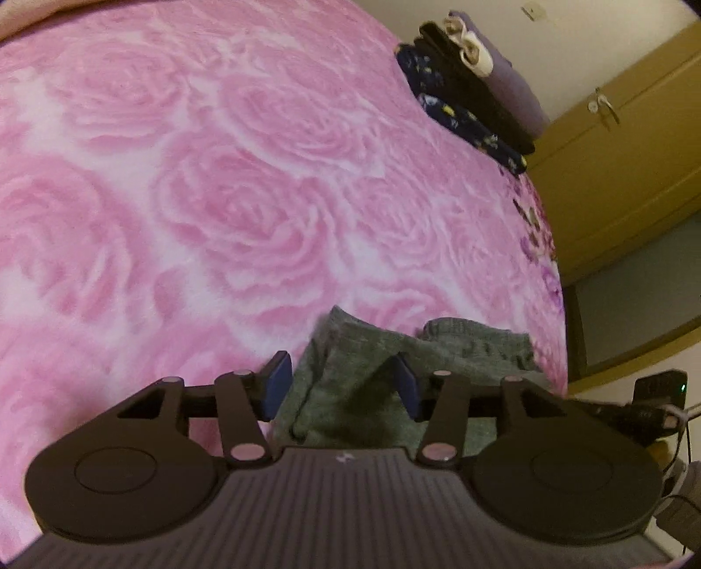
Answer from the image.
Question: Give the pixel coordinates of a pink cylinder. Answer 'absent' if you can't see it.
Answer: absent

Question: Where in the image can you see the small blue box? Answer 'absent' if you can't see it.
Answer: absent

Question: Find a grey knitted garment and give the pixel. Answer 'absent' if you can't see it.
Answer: (373, 376)

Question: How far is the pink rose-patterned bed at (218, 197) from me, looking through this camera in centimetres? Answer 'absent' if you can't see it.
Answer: 18.5 cm

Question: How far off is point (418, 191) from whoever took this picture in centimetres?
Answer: 32.7 cm

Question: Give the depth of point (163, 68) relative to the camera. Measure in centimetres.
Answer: 20.0 cm

